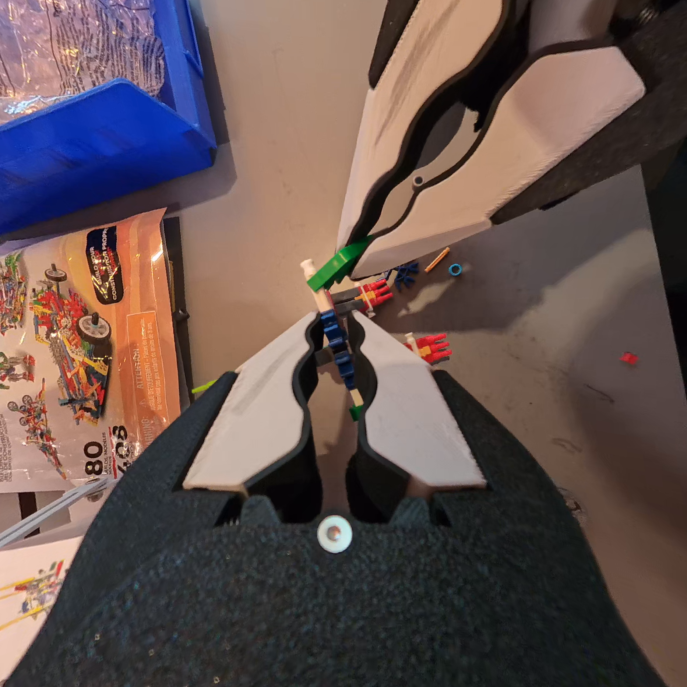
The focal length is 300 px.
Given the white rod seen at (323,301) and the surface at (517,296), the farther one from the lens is the surface at (517,296).
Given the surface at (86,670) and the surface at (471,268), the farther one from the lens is the surface at (471,268).
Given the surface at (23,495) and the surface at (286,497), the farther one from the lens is the surface at (23,495).
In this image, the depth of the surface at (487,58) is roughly 8.5 centimetres.
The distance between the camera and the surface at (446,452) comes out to 7.0 centimetres.
